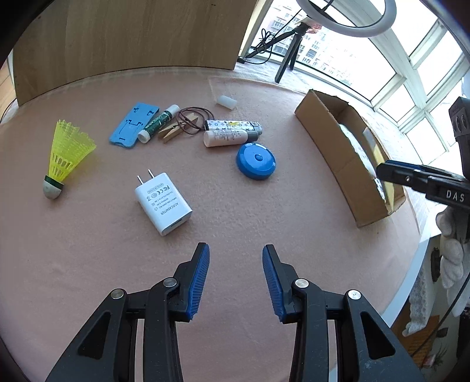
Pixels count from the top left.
1. Which way does the white cap @ (173, 109) slide in the picture if it's pulled away from the blue round tape measure, left or right?
Left.
2. With x set to the blue round tape measure's center column, would img[:, :x] contain the white cap @ (173, 109)'s center?
Yes.
